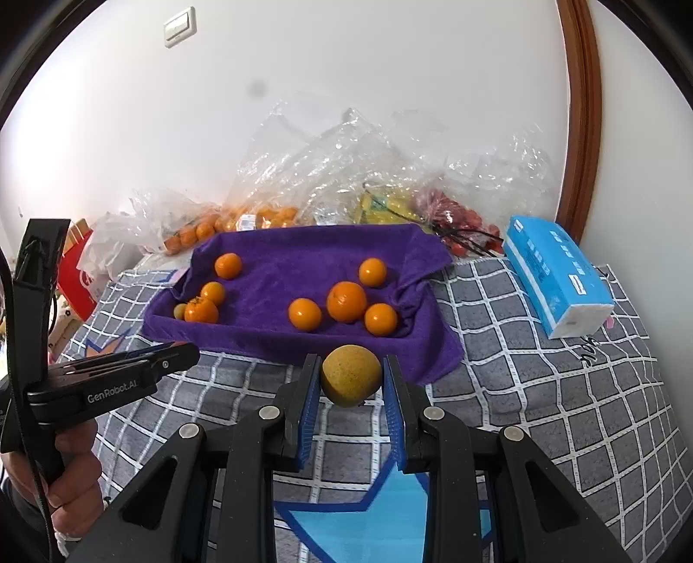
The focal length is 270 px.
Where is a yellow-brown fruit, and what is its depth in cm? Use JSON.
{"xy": [352, 375], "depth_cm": 10.5}
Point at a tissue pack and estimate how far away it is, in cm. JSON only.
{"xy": [559, 277], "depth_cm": 20.7}
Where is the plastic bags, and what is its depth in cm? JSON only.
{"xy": [329, 173], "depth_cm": 40.3}
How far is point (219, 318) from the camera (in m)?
0.301
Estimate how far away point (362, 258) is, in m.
0.366
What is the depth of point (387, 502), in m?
0.143
